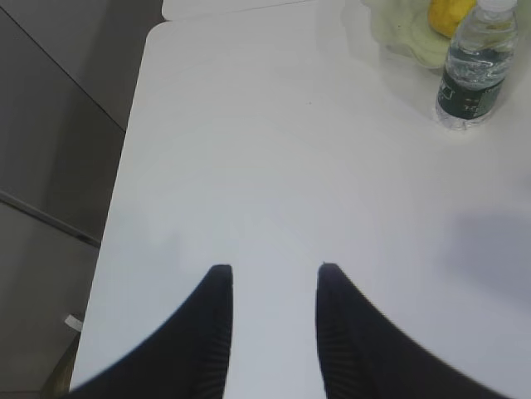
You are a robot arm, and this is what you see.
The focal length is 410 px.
Q1. Which one, up or down in the camera frame, makes the tool point straight at the bottle at column 479, row 56?
A1. up

Q2. How far in front of the tool tip does the bottle at column 479, row 56 sit along the tool axis, ignoring sideways offset?
A2. about 30.1 cm

Q3. teleop check: sideways distance from claw to the bottle at column 479, row 56?
A3. 19.4 cm to the right

